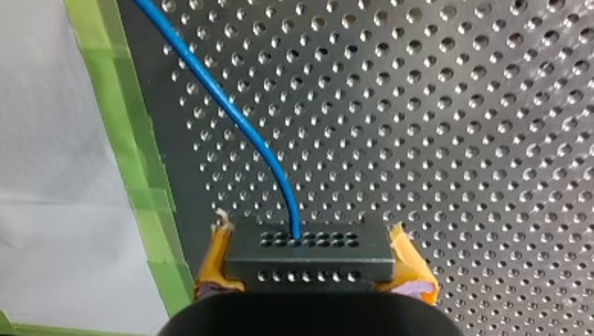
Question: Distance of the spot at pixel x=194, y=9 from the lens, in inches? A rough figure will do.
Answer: 12 inches.

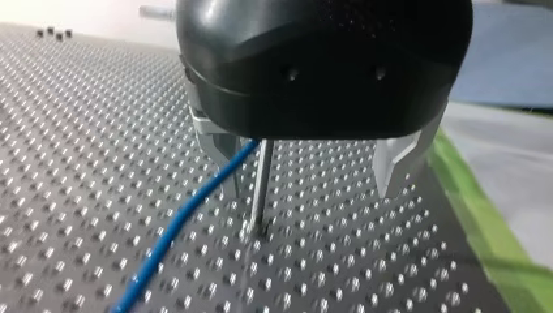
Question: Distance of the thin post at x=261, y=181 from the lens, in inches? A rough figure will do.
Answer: 10 inches.

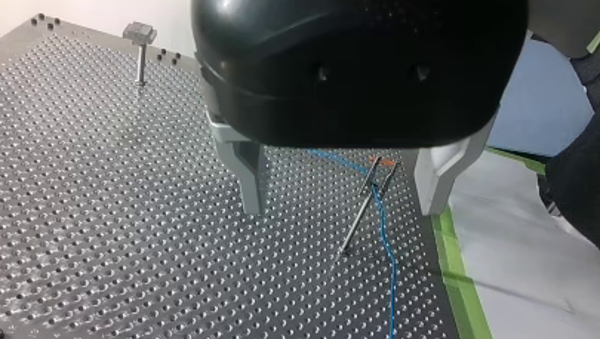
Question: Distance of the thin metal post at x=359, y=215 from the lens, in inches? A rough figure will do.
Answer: 23 inches.

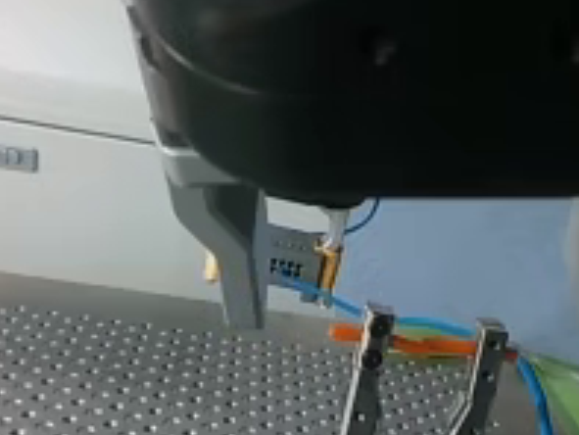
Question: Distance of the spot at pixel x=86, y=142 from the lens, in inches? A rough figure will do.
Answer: 43 inches.

